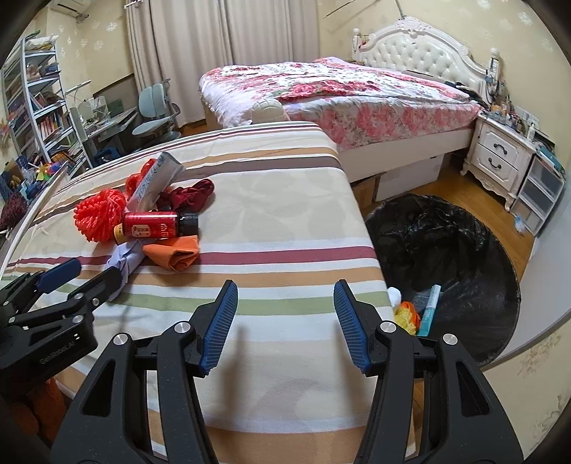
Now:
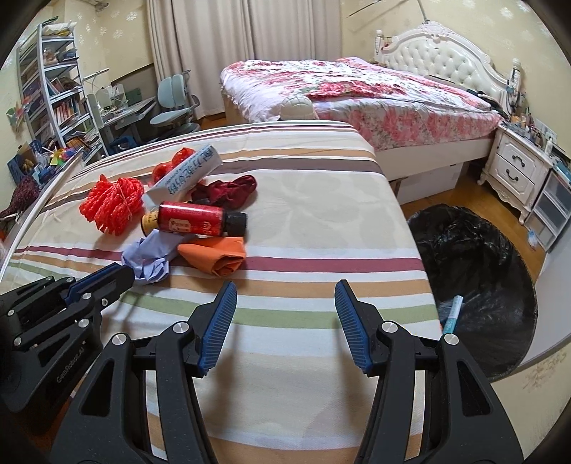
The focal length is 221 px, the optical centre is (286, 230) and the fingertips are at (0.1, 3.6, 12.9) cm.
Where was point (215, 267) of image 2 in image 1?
[171, 262]
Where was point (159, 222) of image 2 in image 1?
[124, 229]
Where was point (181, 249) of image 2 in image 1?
[146, 250]
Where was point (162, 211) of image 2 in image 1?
[125, 219]
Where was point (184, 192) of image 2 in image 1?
[150, 200]
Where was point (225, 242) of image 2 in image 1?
[181, 241]
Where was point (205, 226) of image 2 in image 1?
[162, 228]
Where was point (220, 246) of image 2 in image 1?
[177, 244]
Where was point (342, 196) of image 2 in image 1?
[294, 192]
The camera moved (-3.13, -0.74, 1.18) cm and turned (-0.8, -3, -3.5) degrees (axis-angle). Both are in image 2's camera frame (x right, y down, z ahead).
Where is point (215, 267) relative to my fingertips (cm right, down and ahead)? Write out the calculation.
In image 1: (171, 262)
Lens distortion: too large to triangulate
Estimated depth ≈ 13.9 cm
Right of the camera ≈ -4.7 cm
Down from the camera ≈ 2.4 cm
Offset = (right, down, depth) − fingertips = (-4.7, 2.4, 13.9) − (0.1, 3.6, 12.9) = (-4.8, -1.2, 1.0) cm
If I closed now, would that point be between the fingertips? maybe
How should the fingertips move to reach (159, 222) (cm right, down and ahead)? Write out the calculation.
In image 1: (124, 229)
Lens distortion: too large to triangulate
Estimated depth ≈ 14.6 cm
Right of the camera ≈ -9.5 cm
Down from the camera ≈ -0.6 cm
Offset = (right, down, depth) − fingertips = (-9.5, -0.6, 14.6) − (0.1, 3.6, 12.9) = (-9.6, -4.2, 1.7) cm
If I closed now, would that point be between the fingertips? no
